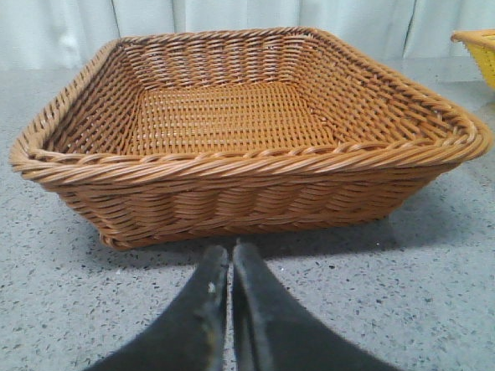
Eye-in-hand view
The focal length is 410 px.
**Question:** Work out how much the end effector should move sideways and vertically to point at the yellow basket at (479, 42). I need it in metres. Just the number. Count right and down as positive.
**Answer:** +0.259, -0.052

**Question:** With 0.7 m more along my pointing direction, would I still be short of the yellow basket at (479, 42)? Reply YES or NO.
**Answer:** NO.

**Question:** how much further does the gripper need to advance to be level with the brown basket at (188, 135)
I need it in metres. Just the number.
**Answer:** 0.246

**Question:** How far do the fingertips need to slide left or right to match up with the brown basket at (188, 135) (metres)? Just the number. Use signs: + is right.
**Answer:** -0.029

